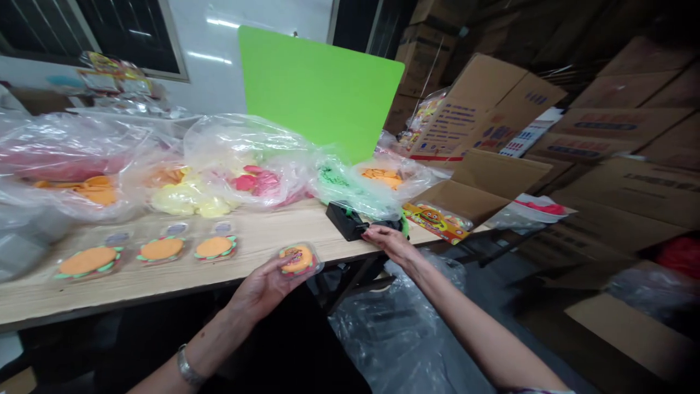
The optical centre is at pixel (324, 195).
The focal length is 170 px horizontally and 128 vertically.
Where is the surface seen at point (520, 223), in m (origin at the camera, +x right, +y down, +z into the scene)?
(0.724, 0.138, 0.630)

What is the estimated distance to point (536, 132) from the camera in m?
1.476

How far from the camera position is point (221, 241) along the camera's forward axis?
353 mm

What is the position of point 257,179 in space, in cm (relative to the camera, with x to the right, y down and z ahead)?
(-23.6, -7.7, 59.5)

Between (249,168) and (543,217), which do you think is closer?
(249,168)

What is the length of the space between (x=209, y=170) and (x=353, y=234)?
0.496 meters

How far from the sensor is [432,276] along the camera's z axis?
0.990 ft

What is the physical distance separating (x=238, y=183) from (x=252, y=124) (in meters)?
0.263

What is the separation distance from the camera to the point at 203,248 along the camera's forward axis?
33.1 cm

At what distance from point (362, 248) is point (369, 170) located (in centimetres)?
54.6

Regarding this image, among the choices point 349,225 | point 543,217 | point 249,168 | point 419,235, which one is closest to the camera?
point 349,225

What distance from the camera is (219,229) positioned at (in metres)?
0.430

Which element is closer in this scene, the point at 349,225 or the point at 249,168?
the point at 349,225

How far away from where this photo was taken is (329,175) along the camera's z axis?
0.751m

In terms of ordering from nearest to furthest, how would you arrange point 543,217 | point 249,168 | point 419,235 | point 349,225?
point 349,225 < point 419,235 < point 249,168 < point 543,217

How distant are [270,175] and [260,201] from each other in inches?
7.43

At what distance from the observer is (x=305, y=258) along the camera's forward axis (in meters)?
0.299

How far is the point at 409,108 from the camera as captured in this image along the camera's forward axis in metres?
2.036

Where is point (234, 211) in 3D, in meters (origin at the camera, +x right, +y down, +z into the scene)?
(-0.264, 0.062, 0.495)

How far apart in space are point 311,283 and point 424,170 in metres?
0.981

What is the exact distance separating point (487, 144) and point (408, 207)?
91.5cm

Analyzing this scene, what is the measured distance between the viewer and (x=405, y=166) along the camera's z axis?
0.783 meters
